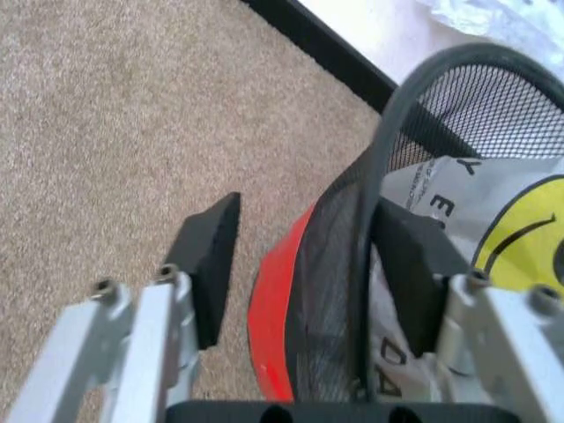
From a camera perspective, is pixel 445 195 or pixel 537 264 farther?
pixel 445 195

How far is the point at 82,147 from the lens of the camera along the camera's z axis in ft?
1.054

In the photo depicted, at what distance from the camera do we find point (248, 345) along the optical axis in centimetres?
32.9

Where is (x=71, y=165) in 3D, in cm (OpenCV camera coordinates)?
(-23.2, -4.0, 31.4)

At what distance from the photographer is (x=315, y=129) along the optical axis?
0.435m

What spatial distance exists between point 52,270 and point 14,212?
0.191ft

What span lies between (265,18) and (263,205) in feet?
0.744

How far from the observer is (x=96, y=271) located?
0.982 feet

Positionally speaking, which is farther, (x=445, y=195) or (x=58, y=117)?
(x=58, y=117)

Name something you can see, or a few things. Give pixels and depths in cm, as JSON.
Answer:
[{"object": "bag", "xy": [502, 219], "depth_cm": 15.6}]

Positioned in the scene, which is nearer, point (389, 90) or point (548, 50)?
point (548, 50)

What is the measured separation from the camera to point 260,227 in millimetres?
372

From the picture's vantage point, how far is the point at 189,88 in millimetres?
381

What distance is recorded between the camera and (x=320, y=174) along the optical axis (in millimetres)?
420

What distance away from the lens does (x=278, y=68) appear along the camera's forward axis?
0.435 metres

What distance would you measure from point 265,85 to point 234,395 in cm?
31.3

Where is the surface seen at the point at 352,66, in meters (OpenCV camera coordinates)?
(0.111, -0.172, 0.447)

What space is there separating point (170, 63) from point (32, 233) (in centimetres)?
21.6
